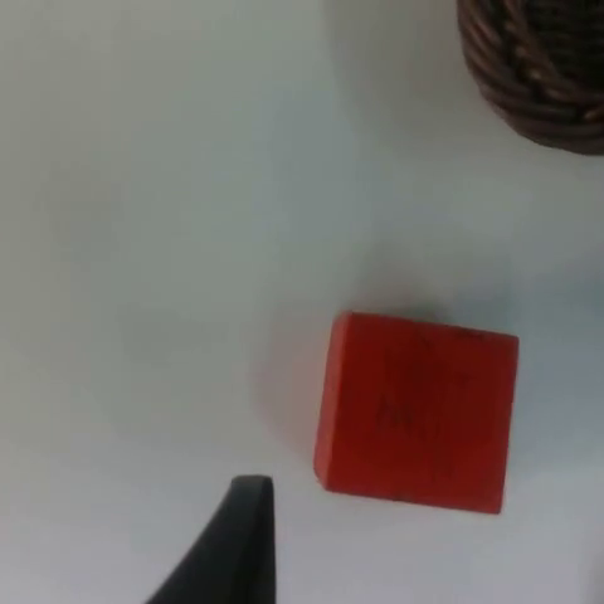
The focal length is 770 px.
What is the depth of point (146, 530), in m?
0.250
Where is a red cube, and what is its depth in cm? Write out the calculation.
Location: (418, 410)
Edges: (404, 501), (429, 323)
Size in the image = √((429 − 404)² + (501 − 323)²) = 180 px
True size ≈ 4.9 cm
Depth = focal length × true size ÷ size in the image = 770 × 4.9 ÷ 180 = 21.0 cm
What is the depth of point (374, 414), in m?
0.208
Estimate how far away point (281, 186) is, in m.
0.262
